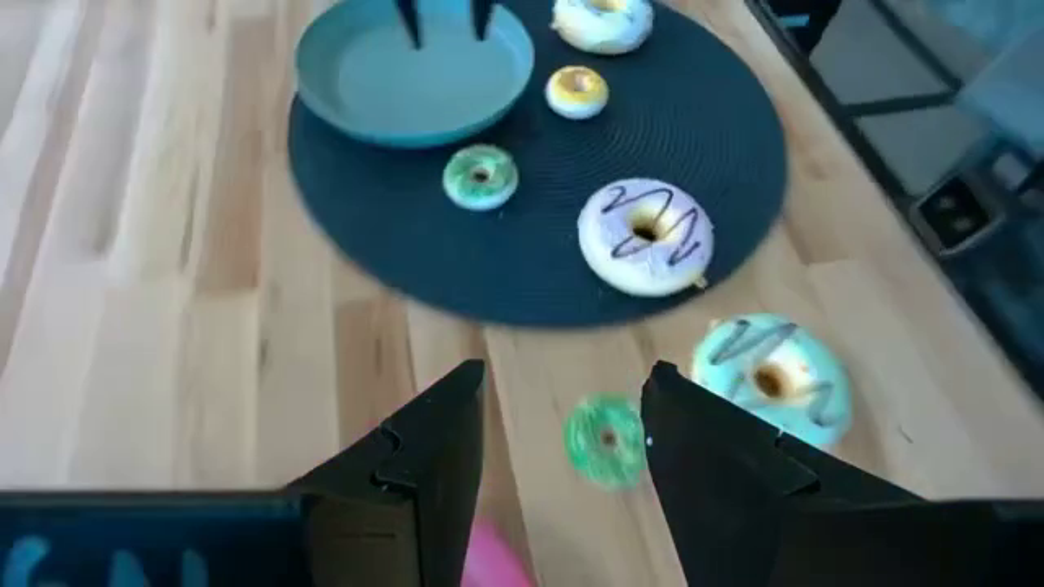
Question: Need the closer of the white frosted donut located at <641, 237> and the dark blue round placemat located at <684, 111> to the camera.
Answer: white frosted donut

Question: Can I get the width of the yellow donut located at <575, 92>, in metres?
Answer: 0.048

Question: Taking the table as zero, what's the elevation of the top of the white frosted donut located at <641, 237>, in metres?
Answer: 0.035

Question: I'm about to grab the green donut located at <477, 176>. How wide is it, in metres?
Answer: 0.052

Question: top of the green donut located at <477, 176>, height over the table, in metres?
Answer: 0.018

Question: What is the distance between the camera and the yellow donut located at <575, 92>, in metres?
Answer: 0.411

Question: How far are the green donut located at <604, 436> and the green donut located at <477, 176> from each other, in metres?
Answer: 0.197

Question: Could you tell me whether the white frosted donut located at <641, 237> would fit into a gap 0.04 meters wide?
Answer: No.

